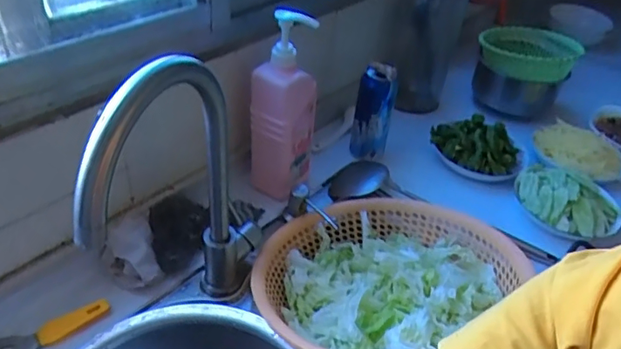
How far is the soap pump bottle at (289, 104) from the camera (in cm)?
76.9
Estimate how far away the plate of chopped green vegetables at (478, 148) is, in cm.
94.8
